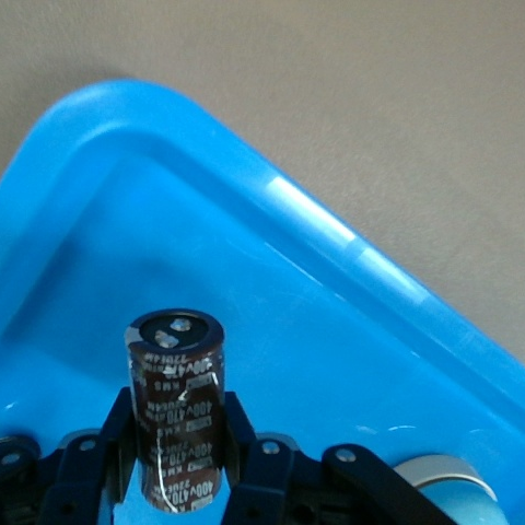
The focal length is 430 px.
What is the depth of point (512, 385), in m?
0.167
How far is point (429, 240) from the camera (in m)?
0.179
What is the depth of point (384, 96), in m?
0.159
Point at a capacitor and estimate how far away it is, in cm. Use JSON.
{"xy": [175, 345], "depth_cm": 12.1}
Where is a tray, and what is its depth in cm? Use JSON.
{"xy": [131, 208], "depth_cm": 16.2}
